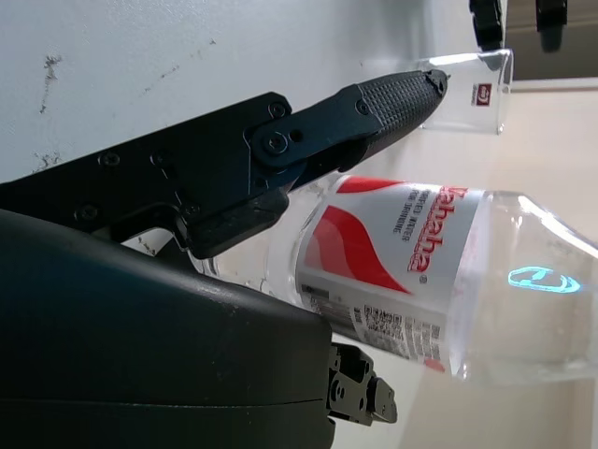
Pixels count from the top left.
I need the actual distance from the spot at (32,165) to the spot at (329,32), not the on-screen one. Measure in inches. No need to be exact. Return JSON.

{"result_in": 6}

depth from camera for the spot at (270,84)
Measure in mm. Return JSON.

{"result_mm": 174}

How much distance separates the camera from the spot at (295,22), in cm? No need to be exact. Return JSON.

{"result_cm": 18}

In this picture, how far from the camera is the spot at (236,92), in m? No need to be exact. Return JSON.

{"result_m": 0.16}

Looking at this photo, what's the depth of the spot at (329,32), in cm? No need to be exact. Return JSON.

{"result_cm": 20}

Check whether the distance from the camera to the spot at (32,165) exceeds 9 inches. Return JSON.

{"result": false}

